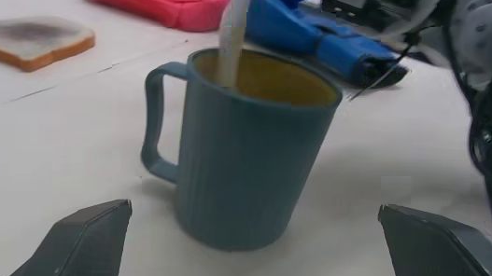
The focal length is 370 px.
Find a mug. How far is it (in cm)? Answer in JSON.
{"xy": [253, 137], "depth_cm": 17.4}
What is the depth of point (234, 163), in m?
0.183
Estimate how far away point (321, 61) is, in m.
0.539
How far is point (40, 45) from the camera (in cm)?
38.3
